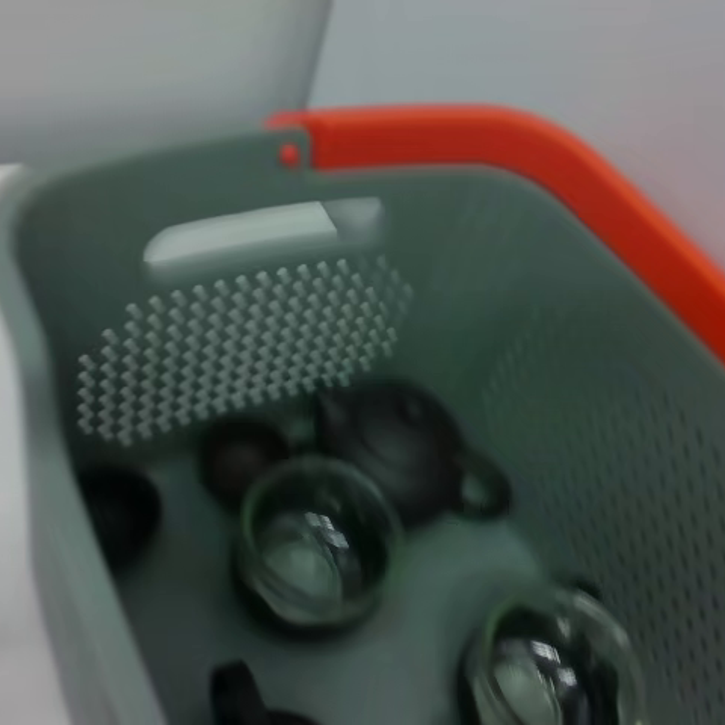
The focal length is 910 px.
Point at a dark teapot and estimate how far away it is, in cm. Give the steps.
Pixel: (385, 426)
Opposite edges: (338, 388), (482, 517)
Span in pixels = sqrt((482 - 338)^2 + (517 - 388)^2) = 193 px
Real span: about 10.6 cm
Depth = focal length * real span / span in pixels = 910 * 10.6 / 193 = 50.0 cm
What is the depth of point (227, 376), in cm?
43.8
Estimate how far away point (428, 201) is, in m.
0.42
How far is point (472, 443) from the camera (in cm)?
50.8
